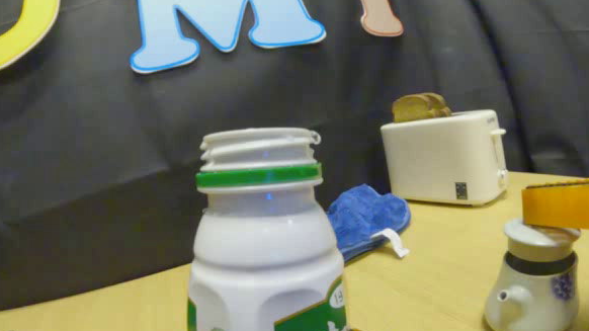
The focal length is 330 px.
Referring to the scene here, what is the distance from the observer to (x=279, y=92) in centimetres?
58.9

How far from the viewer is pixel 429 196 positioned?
0.59 m

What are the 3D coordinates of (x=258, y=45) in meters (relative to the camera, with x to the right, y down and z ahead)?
(-0.063, -0.259, 0.569)

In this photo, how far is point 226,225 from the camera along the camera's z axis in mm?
90

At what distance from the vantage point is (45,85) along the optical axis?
419 millimetres

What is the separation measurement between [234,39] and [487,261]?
0.57m

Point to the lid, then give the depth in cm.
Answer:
(542, 234), 17.1 cm

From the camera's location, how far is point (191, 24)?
523 mm

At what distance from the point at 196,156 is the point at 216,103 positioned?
109 millimetres

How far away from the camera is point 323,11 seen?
2.061 ft

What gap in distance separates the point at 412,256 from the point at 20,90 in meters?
0.70

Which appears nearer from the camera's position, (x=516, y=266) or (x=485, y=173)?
(x=516, y=266)

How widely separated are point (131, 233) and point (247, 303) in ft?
1.62

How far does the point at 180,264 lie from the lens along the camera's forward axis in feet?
1.73

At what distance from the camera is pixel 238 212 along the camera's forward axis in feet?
0.29

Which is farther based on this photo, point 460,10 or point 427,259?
point 460,10

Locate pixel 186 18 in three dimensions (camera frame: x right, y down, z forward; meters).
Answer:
(-0.191, -0.314, 0.520)

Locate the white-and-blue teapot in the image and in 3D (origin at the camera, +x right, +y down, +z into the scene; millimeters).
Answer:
(533,309), at (176, 109, 162)

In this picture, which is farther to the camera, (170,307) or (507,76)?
(507,76)

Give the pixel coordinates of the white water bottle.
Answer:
(260, 262)
